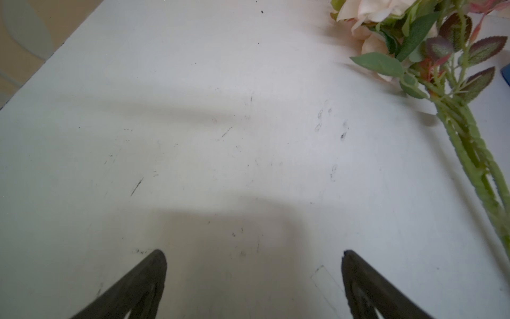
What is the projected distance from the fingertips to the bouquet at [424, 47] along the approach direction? 5.1 in from the fingertips.
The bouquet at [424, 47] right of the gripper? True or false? true
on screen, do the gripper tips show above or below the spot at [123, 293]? The gripper tips appear above the spot at [123, 293] in the picture.
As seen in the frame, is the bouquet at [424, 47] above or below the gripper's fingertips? In the frame, the bouquet at [424, 47] is above the gripper's fingertips.
